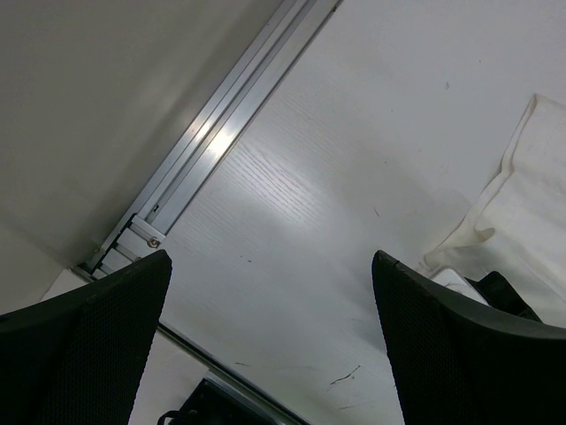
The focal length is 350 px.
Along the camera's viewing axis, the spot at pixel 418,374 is 95 millimeters out.
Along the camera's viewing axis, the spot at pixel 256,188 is 393 millimeters out.
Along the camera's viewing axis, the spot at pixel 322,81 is 394 millimeters out.
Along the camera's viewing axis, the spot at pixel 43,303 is 89 millimeters out.
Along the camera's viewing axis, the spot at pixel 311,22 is 402 millimeters out.
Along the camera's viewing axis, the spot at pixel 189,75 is 341 millimeters out.
